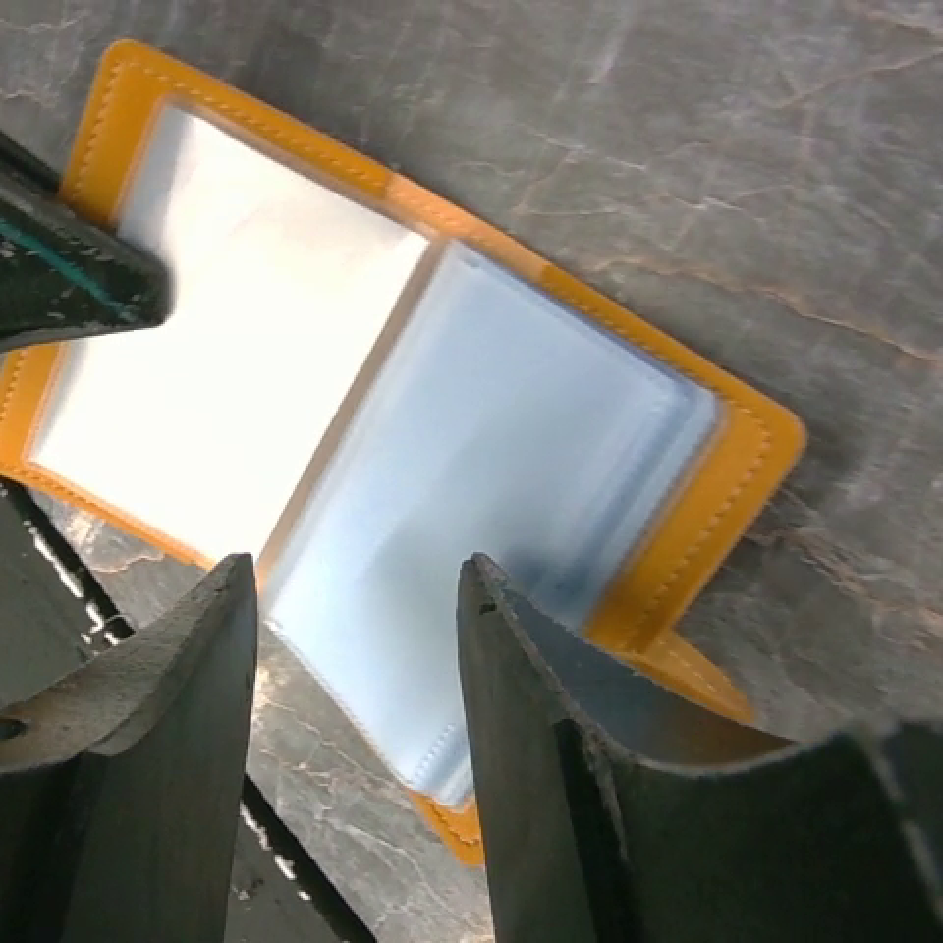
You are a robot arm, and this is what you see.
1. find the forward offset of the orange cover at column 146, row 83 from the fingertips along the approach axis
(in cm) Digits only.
8.3
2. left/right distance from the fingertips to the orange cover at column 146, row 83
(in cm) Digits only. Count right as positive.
-4.1
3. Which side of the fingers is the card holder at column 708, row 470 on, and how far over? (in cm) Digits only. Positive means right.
5.9
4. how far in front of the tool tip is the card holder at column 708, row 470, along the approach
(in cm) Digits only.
0.9
